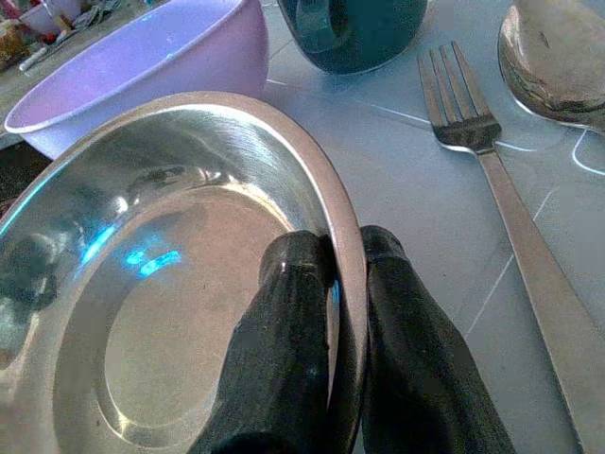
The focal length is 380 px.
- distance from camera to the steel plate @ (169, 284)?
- Approximately 144 millimeters.
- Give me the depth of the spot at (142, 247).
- Depth: 159 millimeters.
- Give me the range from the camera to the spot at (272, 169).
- Close to 119 millimeters.
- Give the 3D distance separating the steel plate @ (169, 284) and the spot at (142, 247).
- 26 millimeters
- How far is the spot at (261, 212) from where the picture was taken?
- Depth: 135 millimeters.
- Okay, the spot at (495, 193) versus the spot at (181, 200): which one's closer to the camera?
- Closer: the spot at (495, 193)
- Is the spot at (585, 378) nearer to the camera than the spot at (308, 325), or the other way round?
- The spot at (308, 325), by the look of it.
